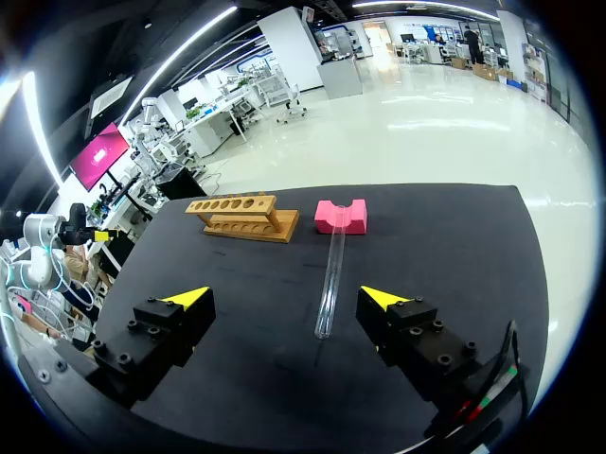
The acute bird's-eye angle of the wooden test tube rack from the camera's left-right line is 16 deg.
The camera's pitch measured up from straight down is 44 deg.
